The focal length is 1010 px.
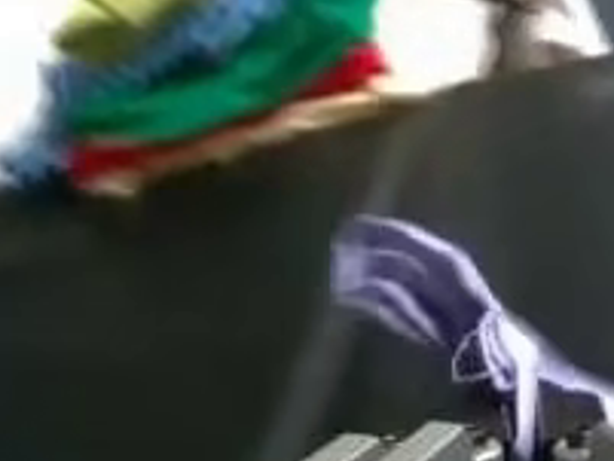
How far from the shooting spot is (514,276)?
43.8 cm

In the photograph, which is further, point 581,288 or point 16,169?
point 16,169

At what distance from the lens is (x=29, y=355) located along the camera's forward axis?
20.98 inches

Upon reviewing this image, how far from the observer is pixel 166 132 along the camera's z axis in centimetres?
66.8

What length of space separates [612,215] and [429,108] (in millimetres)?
197

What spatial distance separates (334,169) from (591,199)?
0.174 metres

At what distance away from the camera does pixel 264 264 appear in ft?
1.739

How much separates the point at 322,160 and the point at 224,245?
0.291ft

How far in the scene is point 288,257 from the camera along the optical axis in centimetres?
52.4

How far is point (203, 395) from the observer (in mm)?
449

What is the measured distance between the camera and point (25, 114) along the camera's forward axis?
889 millimetres

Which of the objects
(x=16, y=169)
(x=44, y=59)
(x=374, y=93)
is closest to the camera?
(x=374, y=93)

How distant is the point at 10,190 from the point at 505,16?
38.7cm

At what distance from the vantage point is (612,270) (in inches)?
16.38

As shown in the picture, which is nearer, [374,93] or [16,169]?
[374,93]

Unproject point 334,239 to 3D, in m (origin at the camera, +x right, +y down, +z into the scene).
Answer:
(0.016, 0.004, 0.524)

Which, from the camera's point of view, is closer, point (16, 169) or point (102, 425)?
point (102, 425)

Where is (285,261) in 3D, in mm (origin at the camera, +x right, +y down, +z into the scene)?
(-9, 15, 525)

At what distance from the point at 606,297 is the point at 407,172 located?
0.597 ft

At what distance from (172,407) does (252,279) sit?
3.58 inches

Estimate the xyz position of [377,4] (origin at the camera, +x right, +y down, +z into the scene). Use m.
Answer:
(0.060, -0.188, 0.828)

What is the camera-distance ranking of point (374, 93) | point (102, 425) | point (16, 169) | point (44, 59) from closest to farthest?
point (102, 425)
point (374, 93)
point (16, 169)
point (44, 59)

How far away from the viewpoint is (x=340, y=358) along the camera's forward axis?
1.429 feet
